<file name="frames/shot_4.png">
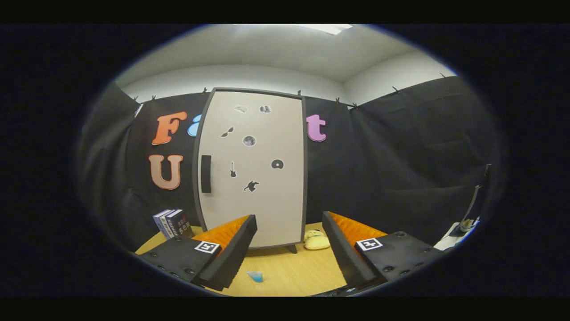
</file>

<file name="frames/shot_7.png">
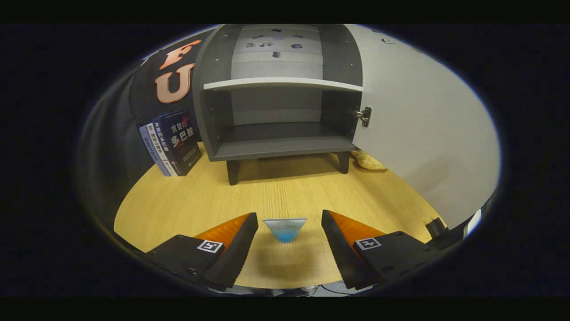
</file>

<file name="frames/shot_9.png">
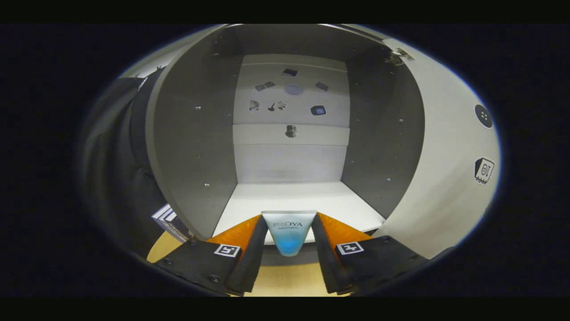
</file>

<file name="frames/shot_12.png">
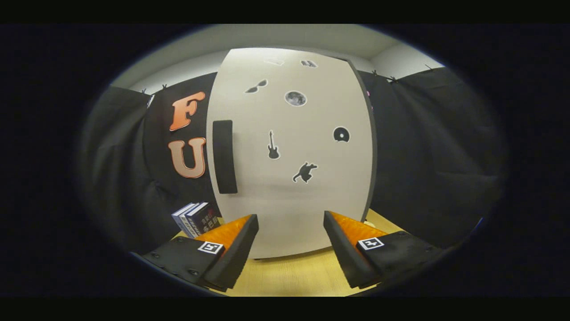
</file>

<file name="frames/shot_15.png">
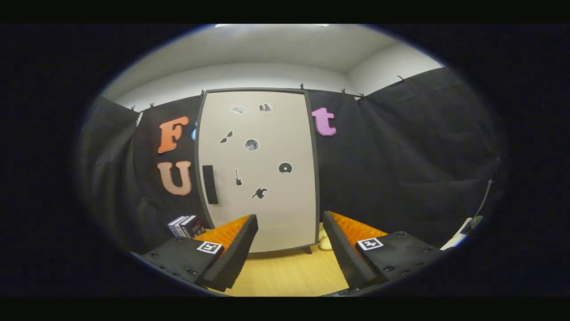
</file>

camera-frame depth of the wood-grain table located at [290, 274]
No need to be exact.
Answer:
About 391 mm.
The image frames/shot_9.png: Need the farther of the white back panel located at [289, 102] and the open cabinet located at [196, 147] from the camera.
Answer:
The white back panel.
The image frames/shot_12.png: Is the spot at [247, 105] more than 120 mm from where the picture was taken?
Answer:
Yep.
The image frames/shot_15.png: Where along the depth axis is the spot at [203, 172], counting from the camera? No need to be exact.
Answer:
About 403 mm.
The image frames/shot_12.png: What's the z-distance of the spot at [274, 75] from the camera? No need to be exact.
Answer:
About 278 mm.
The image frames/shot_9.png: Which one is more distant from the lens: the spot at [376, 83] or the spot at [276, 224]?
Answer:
The spot at [376, 83].
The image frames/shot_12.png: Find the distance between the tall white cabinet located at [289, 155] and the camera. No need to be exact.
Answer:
About 301 mm.
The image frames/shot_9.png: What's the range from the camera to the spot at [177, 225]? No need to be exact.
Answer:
About 317 mm.
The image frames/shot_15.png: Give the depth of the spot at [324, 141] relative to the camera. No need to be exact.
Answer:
About 1164 mm.
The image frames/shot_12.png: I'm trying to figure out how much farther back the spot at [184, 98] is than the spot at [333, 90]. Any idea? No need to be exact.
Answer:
About 443 mm.
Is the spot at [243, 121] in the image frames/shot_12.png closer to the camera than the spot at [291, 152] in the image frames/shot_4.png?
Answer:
Yep.
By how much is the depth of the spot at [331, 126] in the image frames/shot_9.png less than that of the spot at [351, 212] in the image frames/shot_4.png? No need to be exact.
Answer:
765 mm.
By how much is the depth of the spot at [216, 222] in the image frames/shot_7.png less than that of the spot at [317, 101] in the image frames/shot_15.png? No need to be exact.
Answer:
900 mm.
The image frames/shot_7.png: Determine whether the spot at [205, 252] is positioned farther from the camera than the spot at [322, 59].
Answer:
Nope.
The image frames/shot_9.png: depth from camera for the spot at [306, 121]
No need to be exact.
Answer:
About 445 mm.
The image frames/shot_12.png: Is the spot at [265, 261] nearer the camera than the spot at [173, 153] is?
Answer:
Yep.
